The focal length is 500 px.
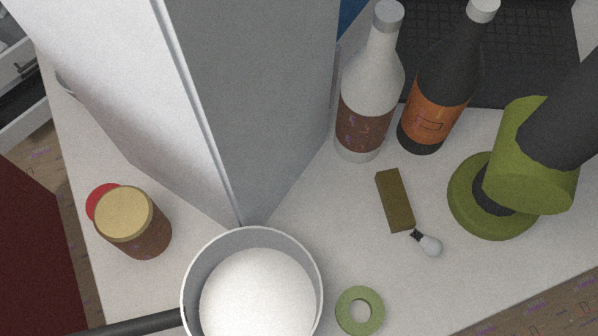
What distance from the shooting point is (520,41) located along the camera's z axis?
83.5 cm

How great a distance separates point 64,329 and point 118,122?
40.10 inches

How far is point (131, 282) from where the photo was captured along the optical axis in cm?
69.4

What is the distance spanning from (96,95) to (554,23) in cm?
74.8

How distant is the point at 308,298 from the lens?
681 millimetres

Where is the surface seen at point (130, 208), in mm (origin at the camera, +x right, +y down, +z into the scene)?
(-209, 51, 620)

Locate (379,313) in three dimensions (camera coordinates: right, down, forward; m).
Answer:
(0.106, 0.193, 0.658)

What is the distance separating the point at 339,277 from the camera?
69.6 centimetres

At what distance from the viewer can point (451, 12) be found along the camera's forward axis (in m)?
0.859

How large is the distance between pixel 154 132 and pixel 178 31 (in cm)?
23.1

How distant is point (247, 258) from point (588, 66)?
0.475 metres

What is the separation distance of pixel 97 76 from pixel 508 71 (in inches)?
25.26

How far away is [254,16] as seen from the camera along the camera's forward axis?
0.352 metres

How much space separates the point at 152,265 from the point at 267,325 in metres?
0.182

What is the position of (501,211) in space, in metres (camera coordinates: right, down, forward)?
(0.276, 0.060, 0.675)

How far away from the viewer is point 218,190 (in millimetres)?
539

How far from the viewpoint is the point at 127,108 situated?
482 mm

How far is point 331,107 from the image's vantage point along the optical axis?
2.567ft
